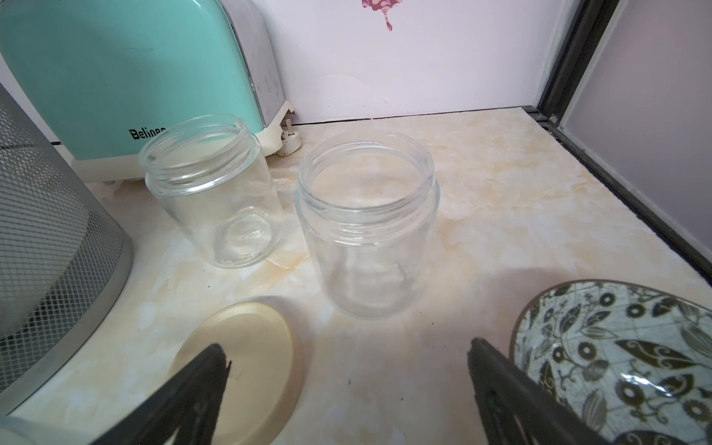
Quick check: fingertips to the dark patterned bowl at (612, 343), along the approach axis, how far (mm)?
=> about 31 millimetres
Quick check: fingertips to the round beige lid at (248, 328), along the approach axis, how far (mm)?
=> about 60 millimetres
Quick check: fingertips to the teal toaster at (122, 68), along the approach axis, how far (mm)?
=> about 235 millimetres
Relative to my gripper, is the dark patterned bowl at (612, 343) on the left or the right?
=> right
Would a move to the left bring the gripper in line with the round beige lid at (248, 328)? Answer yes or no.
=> yes
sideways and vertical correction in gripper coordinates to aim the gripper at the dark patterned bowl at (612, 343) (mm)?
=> right by 144 millimetres and down by 33 millimetres
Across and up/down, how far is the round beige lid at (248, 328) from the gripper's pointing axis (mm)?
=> left by 70 millimetres and down by 57 millimetres
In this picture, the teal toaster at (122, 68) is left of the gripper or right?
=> left
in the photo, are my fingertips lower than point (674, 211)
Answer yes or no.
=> yes
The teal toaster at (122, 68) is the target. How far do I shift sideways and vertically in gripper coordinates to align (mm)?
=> left by 241 millimetres and up by 98 millimetres
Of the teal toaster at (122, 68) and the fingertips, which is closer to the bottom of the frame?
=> the fingertips
